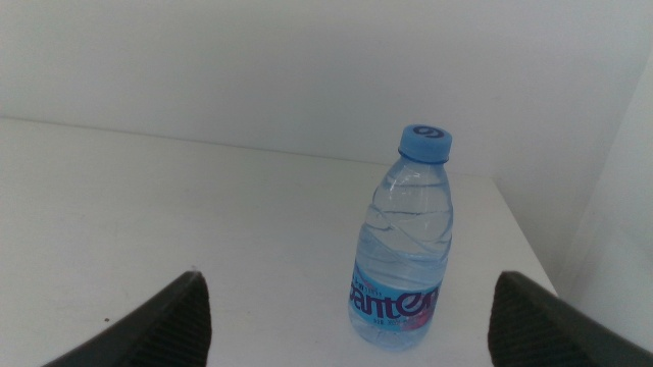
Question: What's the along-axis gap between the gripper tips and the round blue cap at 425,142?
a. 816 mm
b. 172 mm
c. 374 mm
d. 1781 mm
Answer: b

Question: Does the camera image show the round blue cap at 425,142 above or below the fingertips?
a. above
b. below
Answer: a

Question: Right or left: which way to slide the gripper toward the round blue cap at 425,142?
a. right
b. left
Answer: a

